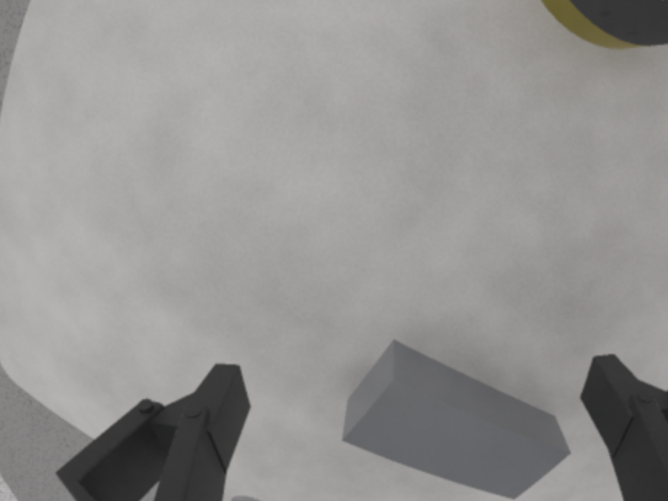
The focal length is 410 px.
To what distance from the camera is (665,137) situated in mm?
92

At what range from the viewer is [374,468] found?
15.6cm

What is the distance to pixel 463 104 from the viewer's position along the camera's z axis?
100 mm

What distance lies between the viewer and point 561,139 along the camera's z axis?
9.9cm

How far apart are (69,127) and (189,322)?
3.23 inches

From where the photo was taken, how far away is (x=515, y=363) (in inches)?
5.03

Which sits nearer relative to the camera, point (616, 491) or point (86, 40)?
point (86, 40)

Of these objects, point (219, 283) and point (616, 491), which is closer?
point (219, 283)

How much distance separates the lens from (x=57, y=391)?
0.17 meters

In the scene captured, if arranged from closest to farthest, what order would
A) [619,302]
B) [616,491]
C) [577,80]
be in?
[577,80]
[619,302]
[616,491]

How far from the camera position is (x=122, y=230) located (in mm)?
129

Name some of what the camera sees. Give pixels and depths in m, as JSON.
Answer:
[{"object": "block", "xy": [451, 425], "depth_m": 0.115}]

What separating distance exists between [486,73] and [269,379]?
0.12 metres

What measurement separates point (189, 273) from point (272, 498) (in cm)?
12.3

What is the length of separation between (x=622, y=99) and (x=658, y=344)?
9.5cm

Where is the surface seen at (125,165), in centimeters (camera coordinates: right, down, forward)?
(-6.9, -2.7, 12.0)

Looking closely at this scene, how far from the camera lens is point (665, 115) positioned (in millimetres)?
90

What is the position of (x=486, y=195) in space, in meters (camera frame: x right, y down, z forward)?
(0.043, -0.016, 0.109)
